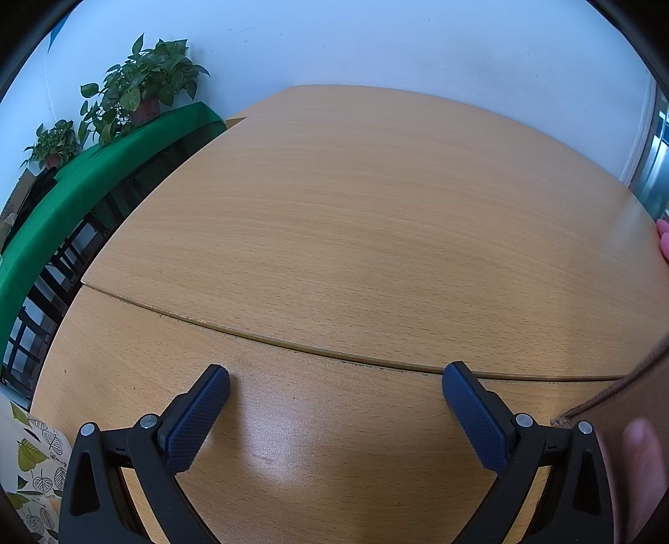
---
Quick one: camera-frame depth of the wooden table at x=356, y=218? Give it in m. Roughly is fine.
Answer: 0.17
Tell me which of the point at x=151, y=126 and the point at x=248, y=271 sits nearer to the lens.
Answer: point at x=248, y=271
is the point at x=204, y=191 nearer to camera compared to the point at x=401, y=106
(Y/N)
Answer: Y
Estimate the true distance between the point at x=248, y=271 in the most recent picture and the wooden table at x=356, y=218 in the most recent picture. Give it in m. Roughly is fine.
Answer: 0.08
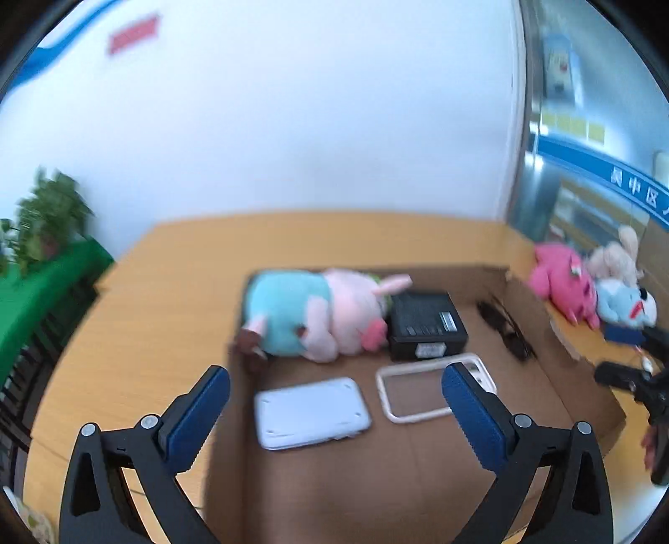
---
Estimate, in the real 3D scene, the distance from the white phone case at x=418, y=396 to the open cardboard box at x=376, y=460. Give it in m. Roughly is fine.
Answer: 0.10
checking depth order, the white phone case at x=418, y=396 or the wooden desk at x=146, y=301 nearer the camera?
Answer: white phone case
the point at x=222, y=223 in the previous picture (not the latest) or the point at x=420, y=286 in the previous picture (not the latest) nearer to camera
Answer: point at x=420, y=286 in the previous picture (not the latest)
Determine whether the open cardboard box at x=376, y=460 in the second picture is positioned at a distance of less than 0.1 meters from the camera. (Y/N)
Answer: N
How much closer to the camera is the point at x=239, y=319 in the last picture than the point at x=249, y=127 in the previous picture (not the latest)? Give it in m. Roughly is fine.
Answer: 0.05
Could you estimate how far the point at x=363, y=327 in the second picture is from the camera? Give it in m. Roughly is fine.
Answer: 0.29
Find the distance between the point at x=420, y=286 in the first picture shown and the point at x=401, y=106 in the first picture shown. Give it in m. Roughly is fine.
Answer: 0.45
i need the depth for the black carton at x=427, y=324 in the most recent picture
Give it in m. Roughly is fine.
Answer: 0.31
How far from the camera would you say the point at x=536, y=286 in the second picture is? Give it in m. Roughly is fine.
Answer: 0.45
